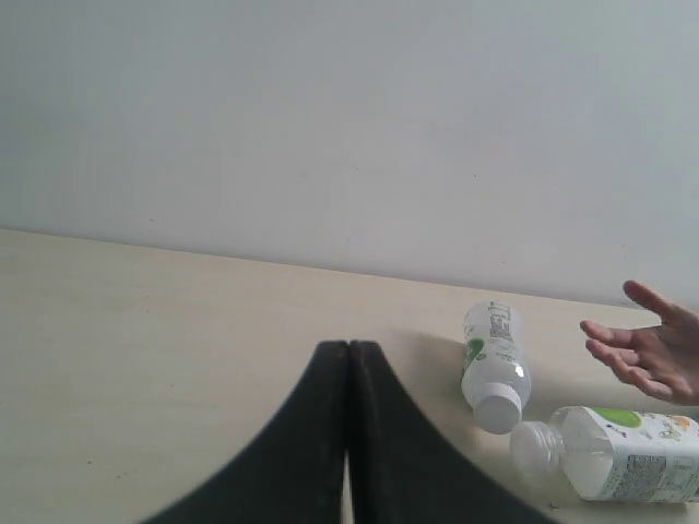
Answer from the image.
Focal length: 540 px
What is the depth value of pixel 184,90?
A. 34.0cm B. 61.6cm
B
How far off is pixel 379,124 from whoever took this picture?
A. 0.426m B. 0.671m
B
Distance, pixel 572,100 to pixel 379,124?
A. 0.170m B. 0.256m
B
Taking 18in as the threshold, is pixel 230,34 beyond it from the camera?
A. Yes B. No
A
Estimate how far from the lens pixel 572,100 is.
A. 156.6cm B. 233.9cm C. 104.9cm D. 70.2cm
D
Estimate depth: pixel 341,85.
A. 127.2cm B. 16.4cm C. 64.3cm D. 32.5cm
C
